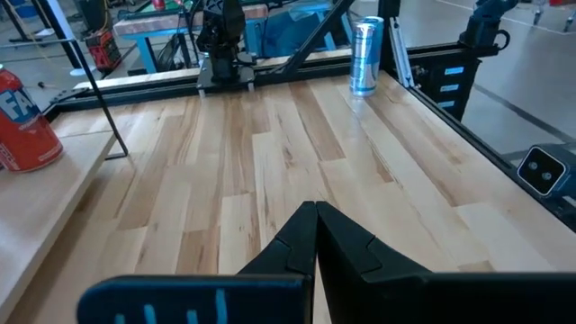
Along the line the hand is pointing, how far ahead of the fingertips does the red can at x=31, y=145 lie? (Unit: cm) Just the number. 24.8
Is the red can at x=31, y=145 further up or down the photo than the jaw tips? up
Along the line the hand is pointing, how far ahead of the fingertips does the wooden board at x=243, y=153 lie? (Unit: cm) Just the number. 33.4
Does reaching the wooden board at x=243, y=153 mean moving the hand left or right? left
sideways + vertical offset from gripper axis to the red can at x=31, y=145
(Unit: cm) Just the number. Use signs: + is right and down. (-33.3, 4.4)
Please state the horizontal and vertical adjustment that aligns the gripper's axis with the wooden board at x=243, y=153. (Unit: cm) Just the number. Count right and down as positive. (-8.3, 8.2)
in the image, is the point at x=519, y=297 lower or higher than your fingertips lower
